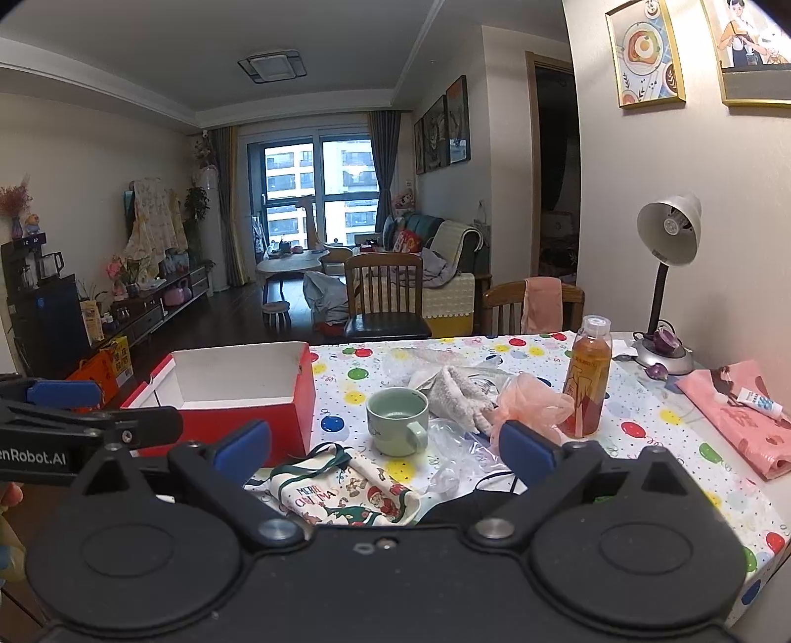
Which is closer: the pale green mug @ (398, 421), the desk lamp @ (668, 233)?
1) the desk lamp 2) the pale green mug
2)

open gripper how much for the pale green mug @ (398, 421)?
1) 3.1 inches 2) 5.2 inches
1)

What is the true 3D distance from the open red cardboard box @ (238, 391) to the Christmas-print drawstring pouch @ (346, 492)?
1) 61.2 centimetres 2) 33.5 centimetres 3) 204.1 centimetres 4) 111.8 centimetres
2)

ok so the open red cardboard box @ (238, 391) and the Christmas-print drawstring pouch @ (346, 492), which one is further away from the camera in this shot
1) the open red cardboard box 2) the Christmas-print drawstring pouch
1)

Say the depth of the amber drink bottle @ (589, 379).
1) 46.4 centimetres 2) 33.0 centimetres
1)

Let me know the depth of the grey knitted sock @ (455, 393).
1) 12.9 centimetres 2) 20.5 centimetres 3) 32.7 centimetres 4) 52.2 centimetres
4)

